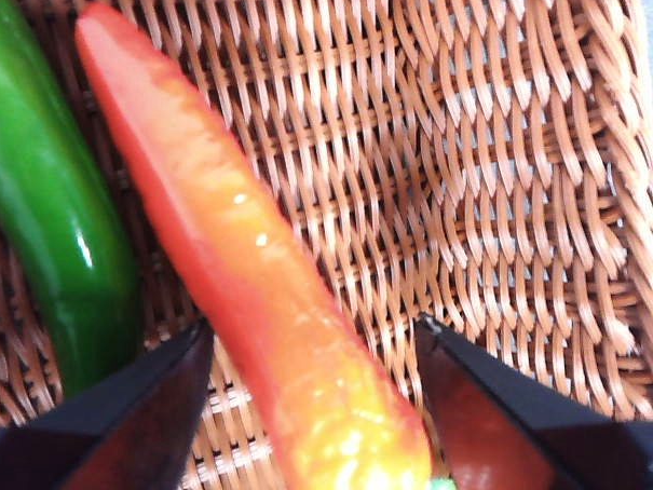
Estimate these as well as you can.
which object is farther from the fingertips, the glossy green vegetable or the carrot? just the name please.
the glossy green vegetable

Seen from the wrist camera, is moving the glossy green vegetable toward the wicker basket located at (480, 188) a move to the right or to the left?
right

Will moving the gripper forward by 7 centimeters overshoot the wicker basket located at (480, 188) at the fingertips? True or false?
true

